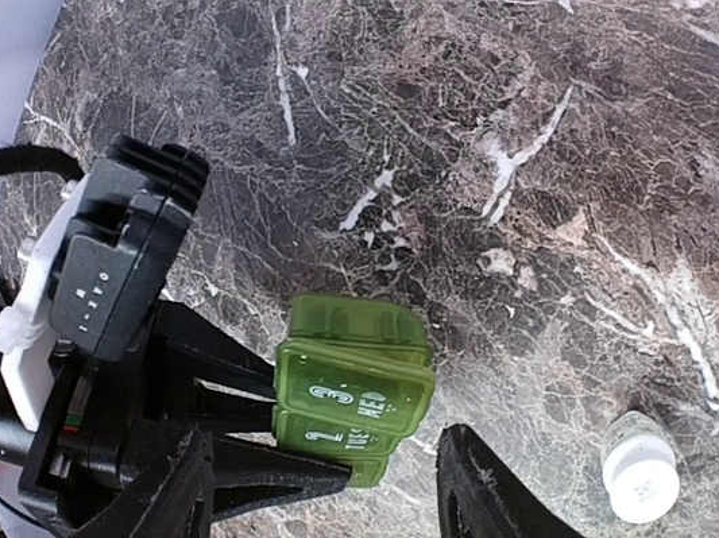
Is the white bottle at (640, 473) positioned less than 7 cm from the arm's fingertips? No.
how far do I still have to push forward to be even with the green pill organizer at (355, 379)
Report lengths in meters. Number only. 0.022
